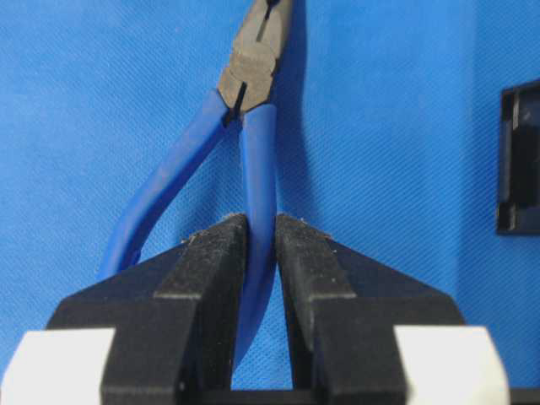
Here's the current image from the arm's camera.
Estimate how far from the lens the spot at pixel (226, 152) is. 175 mm
